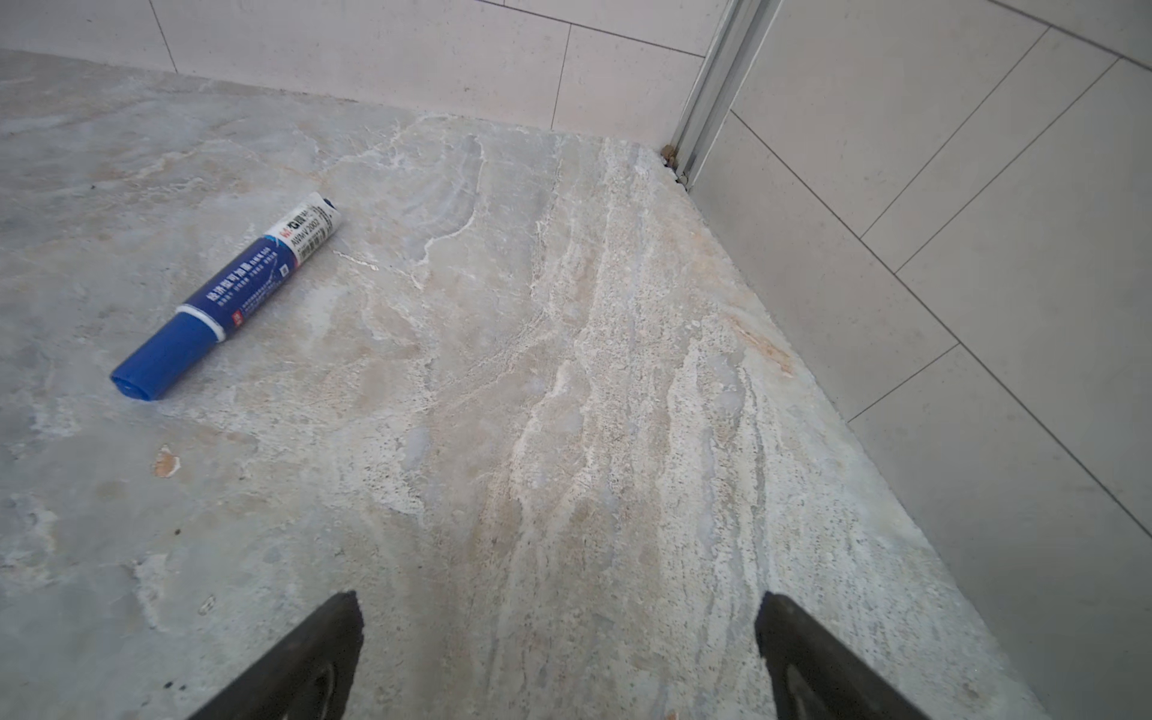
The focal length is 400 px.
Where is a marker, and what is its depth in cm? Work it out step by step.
Pixel: (231, 299)
Opposite edges: (123, 394), (333, 206)
Size in the image = √((333 - 123)² + (394 - 206)²) = 282 px
Real size ≈ 12.6 cm
Depth = focal length · real size / size in the image = 400 · 12.6 / 282 = 17.9 cm
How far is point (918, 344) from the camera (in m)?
0.266
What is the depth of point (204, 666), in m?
0.121
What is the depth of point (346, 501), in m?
0.157
